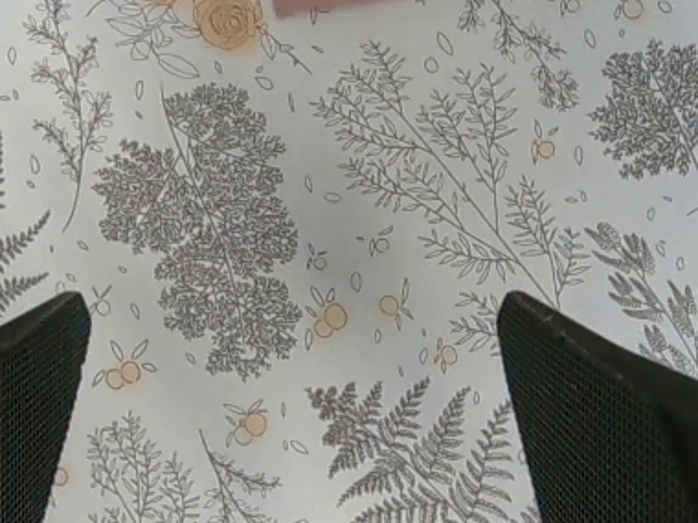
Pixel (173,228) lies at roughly 13 inches from the camera.
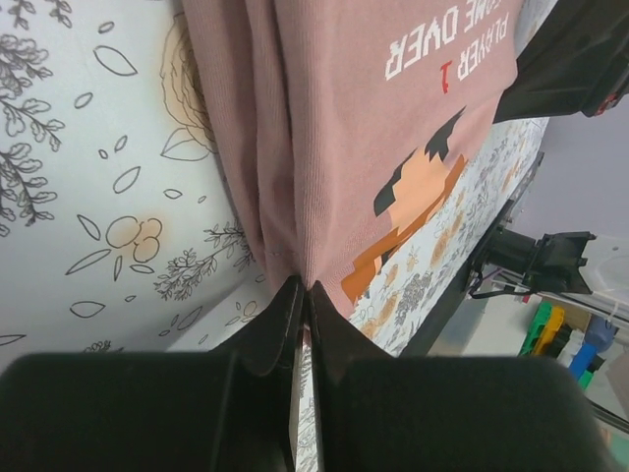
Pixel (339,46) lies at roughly 4 inches from the camera.
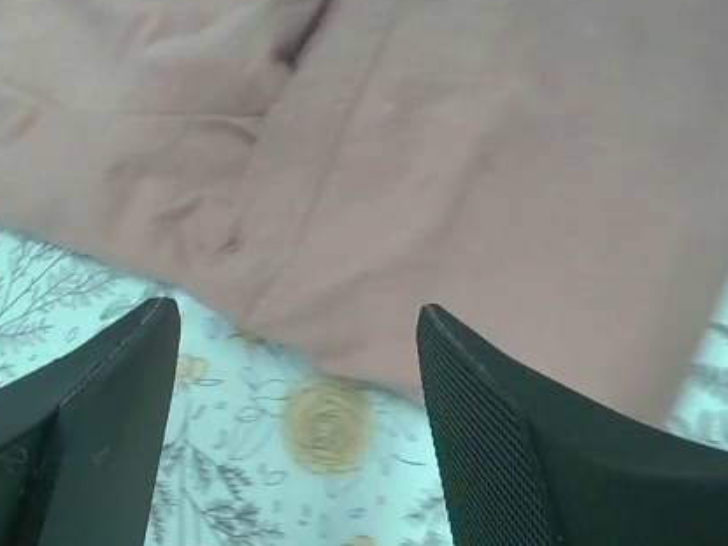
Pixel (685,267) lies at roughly 11 inches from the camera.
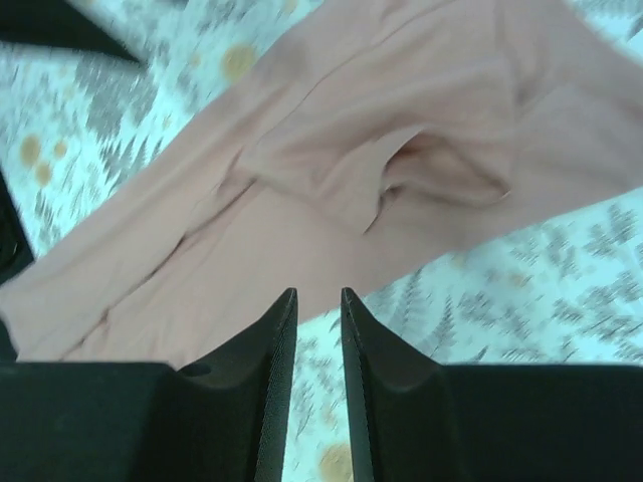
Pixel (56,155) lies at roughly 18 inches from the camera.
